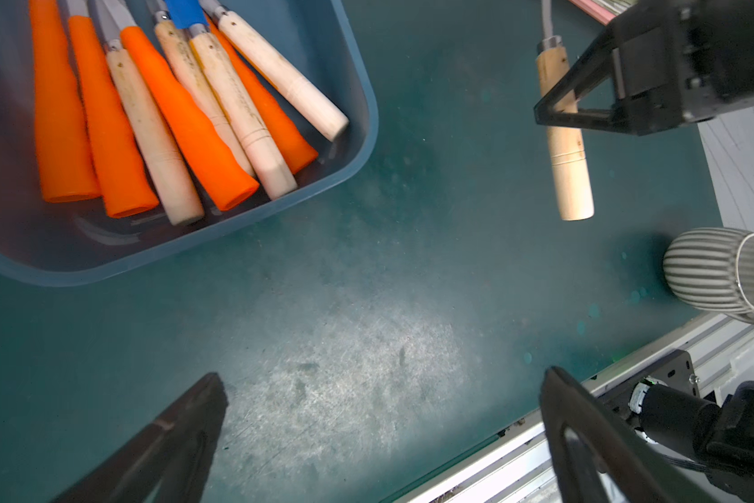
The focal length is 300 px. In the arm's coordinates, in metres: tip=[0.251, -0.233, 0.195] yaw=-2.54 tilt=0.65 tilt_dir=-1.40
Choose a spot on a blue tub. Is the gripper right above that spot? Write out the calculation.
Blue tub: pixel (47, 245)
Going straight down, the gripper lands at: (310, 309)
Error right in the image ≈ -0.168 m
Error up in the image ≈ 0.050 m
Image right, in the arm's axes = (cos(yaw), sin(yaw)) = (cos(-2.54), sin(-2.54)) = (-0.824, -0.566)
Image up, in the arm's axes = (-sin(yaw), cos(yaw)) = (0.566, -0.824)
Move = error right × image right + error up × image up = -0.168 × (-0.824, -0.566) + 0.050 × (0.566, -0.824) = (0.167, 0.054) m
New position = tip + move = (0.251, -0.233) + (0.167, 0.054) = (0.418, -0.179) m
Distance to move = √(0.167² + 0.054²) = 0.176 m
Lined up (within 0.02 m)? 0.176 ≥ 0.02, so no
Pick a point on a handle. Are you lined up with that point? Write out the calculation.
Handle: pixel (68, 181)
Going straight down, the gripper lands at: (310, 309)
Error right in the image ≈ -0.170 m
Error up in the image ≈ 0.093 m
Image right, in the arm's axes = (cos(yaw), sin(yaw)) = (cos(-2.54), sin(-2.54)) = (-0.824, -0.566)
Image up, in the arm's axes = (-sin(yaw), cos(yaw)) = (0.566, -0.824)
Move = error right × image right + error up × image up = -0.170 × (-0.824, -0.566) + 0.093 × (0.566, -0.824) = (0.193, 0.020) m
New position = tip + move = (0.251, -0.233) + (0.193, 0.020) = (0.444, -0.213) m
Distance to move = √(0.193² + 0.020²) = 0.194 m
Lined up (within 0.02 m)? 0.194 ≥ 0.02, so no
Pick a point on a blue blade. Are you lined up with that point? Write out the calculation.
Blue blade: pixel (179, 1)
Going straight down, the gripper lands at: (310, 309)
Error right in the image ≈ -0.109 m
Error up in the image ≈ 0.229 m
Image right, in the arm's axes = (cos(yaw), sin(yaw)) = (cos(-2.54), sin(-2.54)) = (-0.824, -0.566)
Image up, in the arm's axes = (-sin(yaw), cos(yaw)) = (0.566, -0.824)
Move = error right × image right + error up × image up = -0.109 × (-0.824, -0.566) + 0.229 × (0.566, -0.824) = (0.219, -0.127) m
New position = tip + move = (0.251, -0.233) + (0.219, -0.127) = (0.470, -0.360) m
Distance to move = √(0.219² + (-0.127)²) = 0.253 m
Lined up (within 0.02 m)? 0.253 ≥ 0.02, so no
